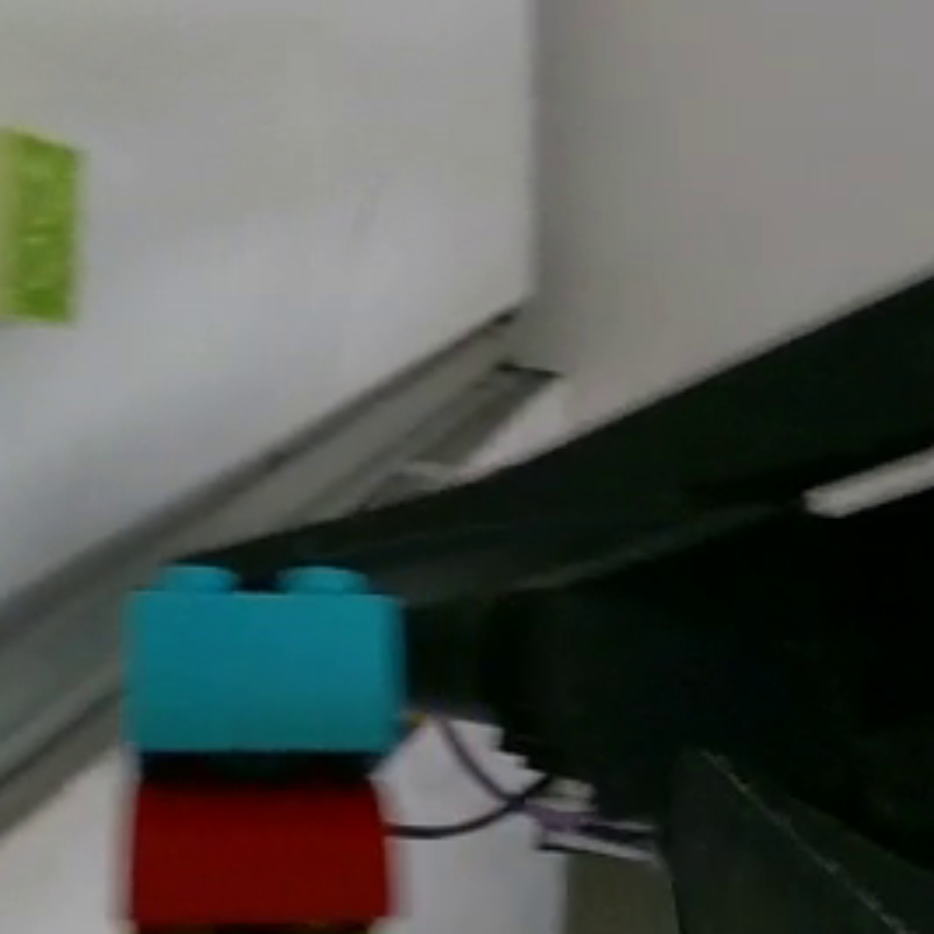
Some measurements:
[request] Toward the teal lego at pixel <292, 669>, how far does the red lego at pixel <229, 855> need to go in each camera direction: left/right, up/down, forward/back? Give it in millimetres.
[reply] 8 millimetres to the right, 22 millimetres up, 3 millimetres back
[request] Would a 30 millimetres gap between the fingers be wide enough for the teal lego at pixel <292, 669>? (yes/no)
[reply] Yes
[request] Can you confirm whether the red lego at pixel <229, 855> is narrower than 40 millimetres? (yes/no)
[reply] Yes
